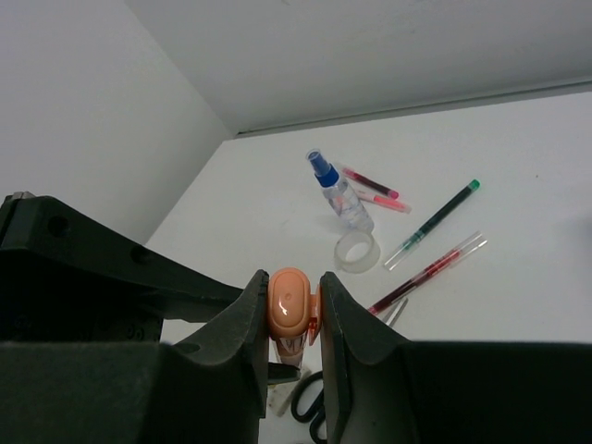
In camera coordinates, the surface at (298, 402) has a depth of 35.0 centimeters.
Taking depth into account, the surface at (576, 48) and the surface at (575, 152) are 16.4 centimeters apart.
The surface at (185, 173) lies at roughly 89.3 centimeters from the camera.
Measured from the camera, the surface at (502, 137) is 42.8 centimeters away.
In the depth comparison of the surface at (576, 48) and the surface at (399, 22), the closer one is the surface at (576, 48).
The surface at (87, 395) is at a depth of 3.1 centimeters.
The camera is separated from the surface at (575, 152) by 36.6 centimeters.
